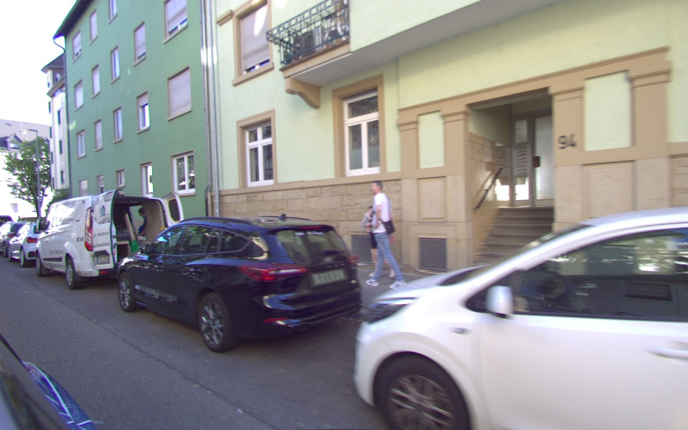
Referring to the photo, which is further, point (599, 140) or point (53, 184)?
point (53, 184)

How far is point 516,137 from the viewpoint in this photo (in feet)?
28.5

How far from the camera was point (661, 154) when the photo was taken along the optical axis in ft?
15.2

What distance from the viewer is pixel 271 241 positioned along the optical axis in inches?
144

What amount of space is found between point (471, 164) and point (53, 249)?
9.38 meters

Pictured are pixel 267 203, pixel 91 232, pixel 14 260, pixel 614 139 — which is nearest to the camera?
pixel 614 139

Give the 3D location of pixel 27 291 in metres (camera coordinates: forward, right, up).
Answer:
(7.76, -6.75, -1.63)

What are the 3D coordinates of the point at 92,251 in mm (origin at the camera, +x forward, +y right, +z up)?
(7302, -5016, -742)

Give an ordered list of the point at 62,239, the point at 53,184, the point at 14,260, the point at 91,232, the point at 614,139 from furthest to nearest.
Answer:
the point at 53,184
the point at 14,260
the point at 62,239
the point at 91,232
the point at 614,139

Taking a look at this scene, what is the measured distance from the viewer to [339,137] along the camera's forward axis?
27.4 feet

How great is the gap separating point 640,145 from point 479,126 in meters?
2.71

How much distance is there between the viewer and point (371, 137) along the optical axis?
842 cm

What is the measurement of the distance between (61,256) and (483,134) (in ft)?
30.9

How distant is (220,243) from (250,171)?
732 centimetres

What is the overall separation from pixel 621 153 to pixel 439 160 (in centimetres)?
269

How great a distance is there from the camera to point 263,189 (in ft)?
33.3

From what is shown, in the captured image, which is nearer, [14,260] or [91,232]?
[91,232]

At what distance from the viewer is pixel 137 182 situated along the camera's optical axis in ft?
54.1

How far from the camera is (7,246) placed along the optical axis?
13.1 metres

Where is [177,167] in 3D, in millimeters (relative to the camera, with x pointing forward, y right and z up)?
(14421, -6500, 1824)

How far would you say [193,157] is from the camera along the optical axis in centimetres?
1287

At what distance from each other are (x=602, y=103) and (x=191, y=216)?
5.94 meters

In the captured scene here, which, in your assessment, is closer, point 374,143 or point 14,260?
point 374,143
